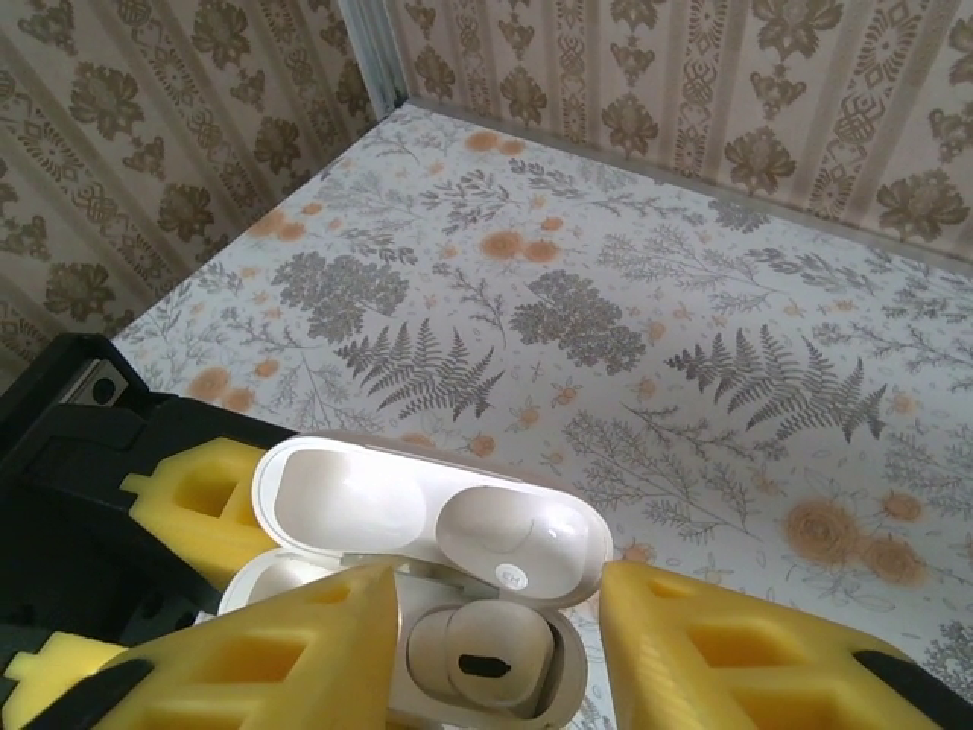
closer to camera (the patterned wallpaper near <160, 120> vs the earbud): the earbud
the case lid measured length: 5.9 cm
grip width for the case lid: 1.8 cm
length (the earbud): 2.2 cm
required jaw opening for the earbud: 1.5 cm
